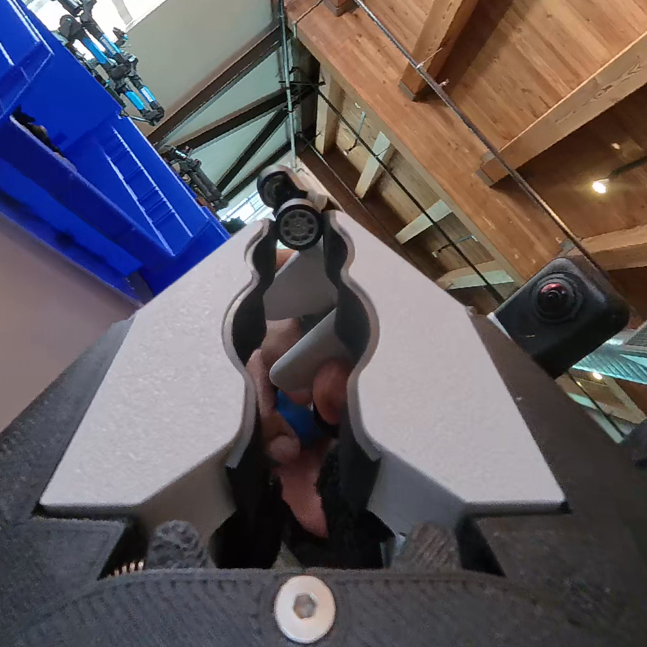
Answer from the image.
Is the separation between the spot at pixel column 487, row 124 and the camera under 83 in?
Nope.
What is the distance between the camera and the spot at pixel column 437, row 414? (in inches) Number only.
3.1
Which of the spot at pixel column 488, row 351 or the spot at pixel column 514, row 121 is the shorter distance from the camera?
spot at pixel column 488, row 351
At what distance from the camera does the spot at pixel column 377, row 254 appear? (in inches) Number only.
4.4
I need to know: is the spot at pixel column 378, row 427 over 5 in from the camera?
Nope.
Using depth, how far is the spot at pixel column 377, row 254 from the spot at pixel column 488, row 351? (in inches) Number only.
1.4
